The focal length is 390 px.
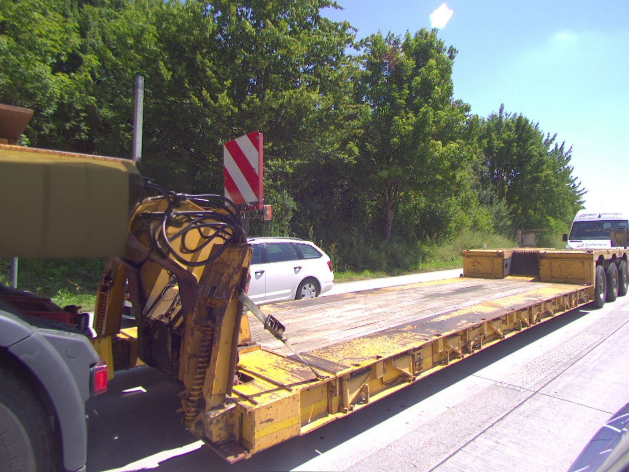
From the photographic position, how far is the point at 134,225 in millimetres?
2022

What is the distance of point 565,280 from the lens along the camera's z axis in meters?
8.35

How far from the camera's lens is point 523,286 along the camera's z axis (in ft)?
24.5

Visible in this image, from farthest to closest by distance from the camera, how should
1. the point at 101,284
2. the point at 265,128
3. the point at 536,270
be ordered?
the point at 536,270
the point at 101,284
the point at 265,128

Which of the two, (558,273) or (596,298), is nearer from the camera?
(596,298)

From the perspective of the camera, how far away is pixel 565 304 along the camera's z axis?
667 centimetres

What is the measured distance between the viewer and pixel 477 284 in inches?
300

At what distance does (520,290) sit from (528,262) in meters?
3.11

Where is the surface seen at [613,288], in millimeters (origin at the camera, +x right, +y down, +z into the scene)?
(6833, 1143, 9203)

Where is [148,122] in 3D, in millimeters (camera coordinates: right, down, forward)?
(-1019, -670, 2350)

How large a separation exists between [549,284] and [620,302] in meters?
2.36

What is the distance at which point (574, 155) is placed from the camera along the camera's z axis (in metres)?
37.7

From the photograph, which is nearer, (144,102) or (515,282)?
(144,102)

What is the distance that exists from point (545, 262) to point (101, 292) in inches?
340

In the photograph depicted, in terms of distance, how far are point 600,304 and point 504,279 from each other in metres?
1.96

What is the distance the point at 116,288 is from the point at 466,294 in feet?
16.6

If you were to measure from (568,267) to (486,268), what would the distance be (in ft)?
5.55

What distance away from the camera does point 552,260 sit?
28.4 feet

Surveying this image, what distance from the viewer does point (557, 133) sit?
133ft

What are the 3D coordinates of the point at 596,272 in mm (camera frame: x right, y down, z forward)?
(5687, 711, 8078)

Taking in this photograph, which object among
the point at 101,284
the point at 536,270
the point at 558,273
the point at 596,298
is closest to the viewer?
the point at 101,284

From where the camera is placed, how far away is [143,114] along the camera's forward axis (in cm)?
238

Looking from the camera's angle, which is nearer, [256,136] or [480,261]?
[256,136]
